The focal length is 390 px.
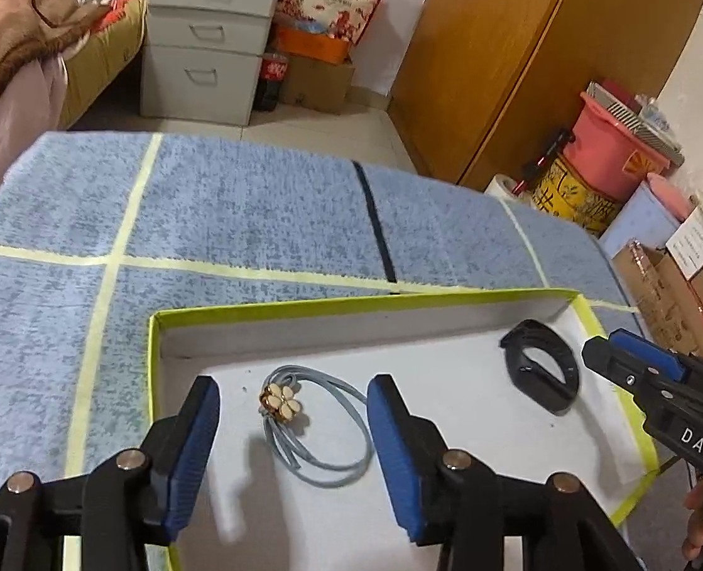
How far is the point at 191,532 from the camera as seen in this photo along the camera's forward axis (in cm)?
11.2

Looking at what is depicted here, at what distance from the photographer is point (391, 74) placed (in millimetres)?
1584

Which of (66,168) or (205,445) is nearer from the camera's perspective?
(205,445)

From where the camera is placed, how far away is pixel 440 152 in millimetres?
1213

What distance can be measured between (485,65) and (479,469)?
46.17 inches

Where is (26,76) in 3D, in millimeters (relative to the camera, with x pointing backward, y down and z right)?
(-366, -329, -480)

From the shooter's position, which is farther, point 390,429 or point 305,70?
point 305,70

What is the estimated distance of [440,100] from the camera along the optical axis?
1.22m

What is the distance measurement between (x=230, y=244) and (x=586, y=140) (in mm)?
1065

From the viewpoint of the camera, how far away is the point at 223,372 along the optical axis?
0.16m

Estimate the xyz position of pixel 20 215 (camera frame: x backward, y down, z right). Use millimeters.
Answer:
(-160, -42, -188)

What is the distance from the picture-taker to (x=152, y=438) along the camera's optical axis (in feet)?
0.26

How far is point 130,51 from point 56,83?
1.507ft

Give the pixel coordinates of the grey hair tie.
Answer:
(320, 431)

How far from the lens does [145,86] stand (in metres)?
1.00

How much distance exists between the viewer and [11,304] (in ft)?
0.43

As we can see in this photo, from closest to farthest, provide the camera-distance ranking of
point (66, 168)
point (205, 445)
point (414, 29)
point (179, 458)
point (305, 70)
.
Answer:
point (179, 458)
point (205, 445)
point (66, 168)
point (305, 70)
point (414, 29)

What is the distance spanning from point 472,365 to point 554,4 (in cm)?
98.4
